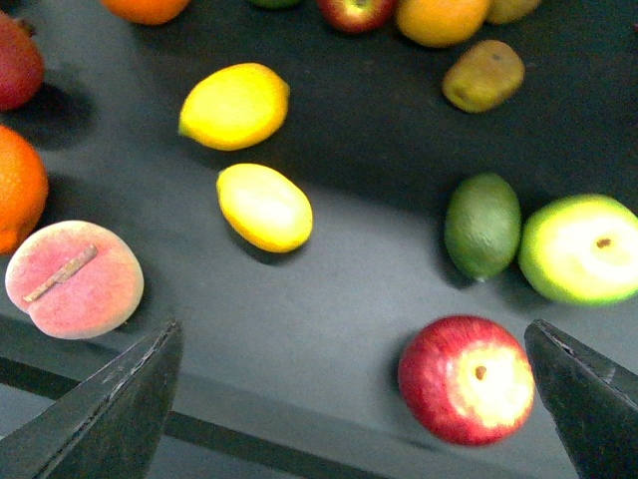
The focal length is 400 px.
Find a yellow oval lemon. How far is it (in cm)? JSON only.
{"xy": [235, 104], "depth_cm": 30.6}
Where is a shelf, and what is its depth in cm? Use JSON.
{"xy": [368, 268], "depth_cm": 32.5}
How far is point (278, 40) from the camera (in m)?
0.399
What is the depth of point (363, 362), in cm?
29.9
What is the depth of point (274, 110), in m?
0.317
